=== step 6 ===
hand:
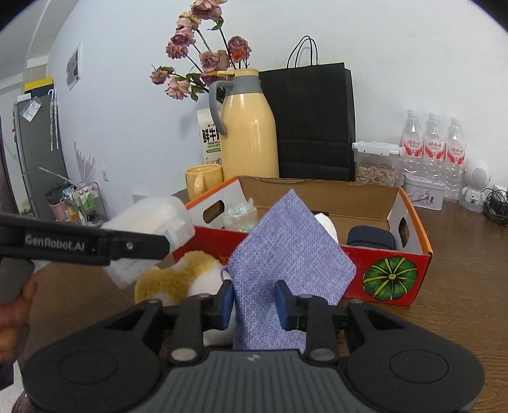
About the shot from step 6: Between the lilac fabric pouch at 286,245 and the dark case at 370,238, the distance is 19.5cm.
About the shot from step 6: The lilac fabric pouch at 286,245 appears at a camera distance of 16.3cm.
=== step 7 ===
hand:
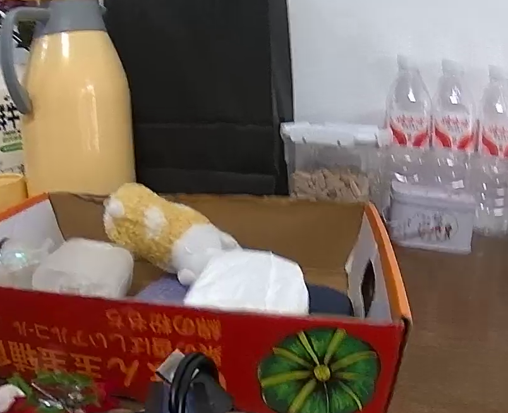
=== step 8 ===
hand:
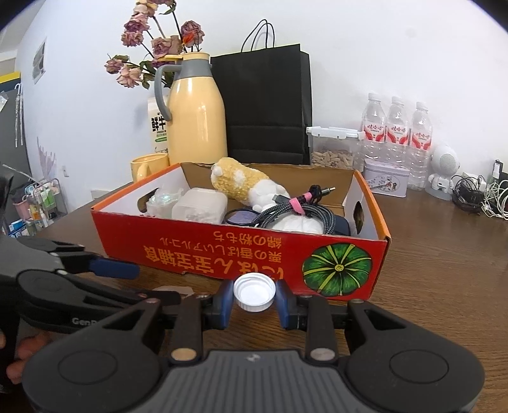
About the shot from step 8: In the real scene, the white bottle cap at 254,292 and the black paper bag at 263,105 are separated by 49.4cm, point to point.
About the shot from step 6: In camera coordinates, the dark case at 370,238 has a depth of 30.0cm.
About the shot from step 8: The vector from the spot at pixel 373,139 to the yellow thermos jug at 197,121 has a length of 40.3cm.
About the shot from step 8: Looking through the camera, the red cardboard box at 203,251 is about 21.6cm away.
